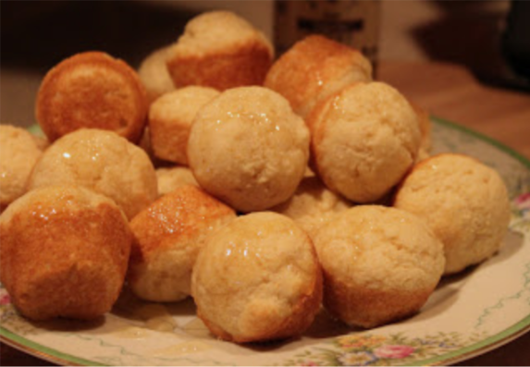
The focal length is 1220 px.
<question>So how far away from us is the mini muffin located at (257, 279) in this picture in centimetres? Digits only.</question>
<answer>40.8</answer>
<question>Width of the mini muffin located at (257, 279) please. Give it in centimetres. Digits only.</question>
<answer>4.5</answer>
